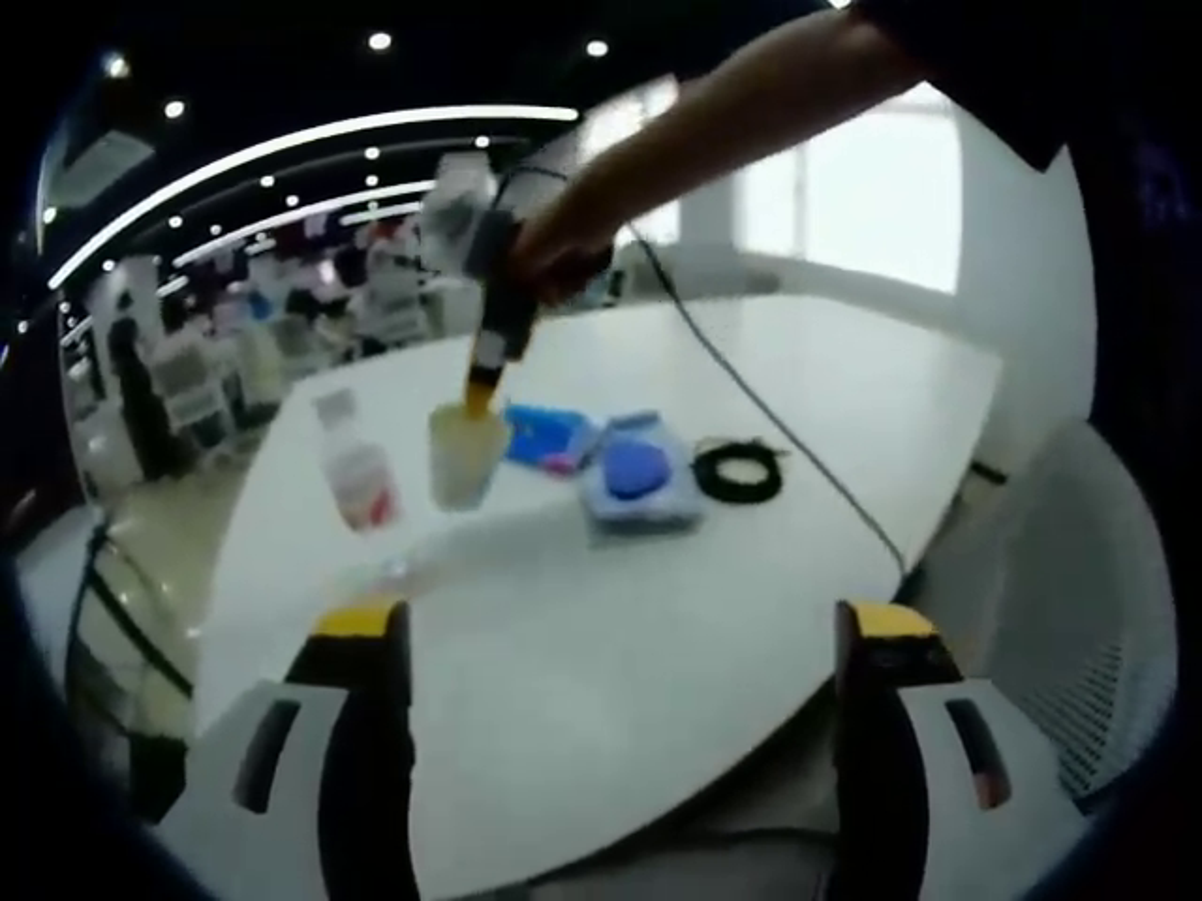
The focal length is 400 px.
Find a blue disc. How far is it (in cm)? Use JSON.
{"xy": [635, 468], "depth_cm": 44.5}
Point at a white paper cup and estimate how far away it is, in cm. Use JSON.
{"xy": [470, 445], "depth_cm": 29.8}
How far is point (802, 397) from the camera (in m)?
0.656
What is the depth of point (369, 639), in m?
0.079
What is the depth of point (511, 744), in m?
0.189
